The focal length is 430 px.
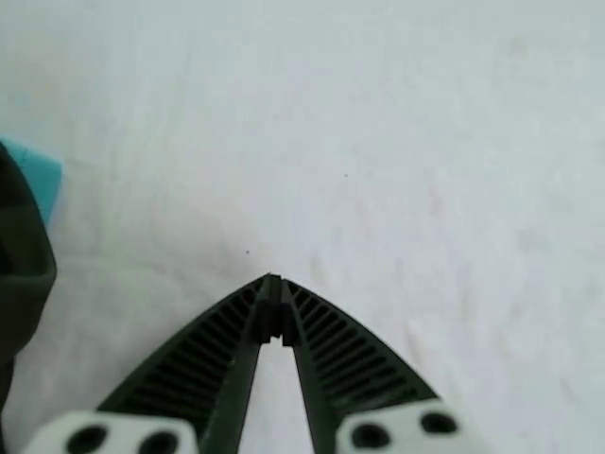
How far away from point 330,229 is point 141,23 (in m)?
0.117

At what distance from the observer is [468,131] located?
6.81 inches

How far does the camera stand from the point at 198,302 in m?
0.156

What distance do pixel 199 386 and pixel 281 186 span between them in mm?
93

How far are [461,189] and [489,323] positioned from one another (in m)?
0.052

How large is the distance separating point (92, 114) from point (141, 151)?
25mm

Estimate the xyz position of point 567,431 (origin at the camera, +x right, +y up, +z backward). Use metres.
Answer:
(0.095, -0.073, -0.152)

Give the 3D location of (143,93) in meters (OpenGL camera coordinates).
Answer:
(-0.064, 0.054, -0.173)

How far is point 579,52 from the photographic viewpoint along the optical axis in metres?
0.181

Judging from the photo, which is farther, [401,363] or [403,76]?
[403,76]

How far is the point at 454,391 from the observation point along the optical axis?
6.06 inches

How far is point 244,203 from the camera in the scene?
0.539ft

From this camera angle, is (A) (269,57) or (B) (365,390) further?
(A) (269,57)

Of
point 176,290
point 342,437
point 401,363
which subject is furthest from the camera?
point 176,290

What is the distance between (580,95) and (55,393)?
0.232 meters

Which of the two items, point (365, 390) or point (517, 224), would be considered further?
point (517, 224)

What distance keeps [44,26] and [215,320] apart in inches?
6.00

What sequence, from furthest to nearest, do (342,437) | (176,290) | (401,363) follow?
1. (176,290)
2. (401,363)
3. (342,437)

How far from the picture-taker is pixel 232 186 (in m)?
0.165

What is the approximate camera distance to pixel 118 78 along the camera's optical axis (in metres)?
0.174

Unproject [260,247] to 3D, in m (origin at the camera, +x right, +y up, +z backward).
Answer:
(-0.016, -0.008, -0.161)

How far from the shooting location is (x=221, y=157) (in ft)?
0.551

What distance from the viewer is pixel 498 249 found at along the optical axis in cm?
16.4
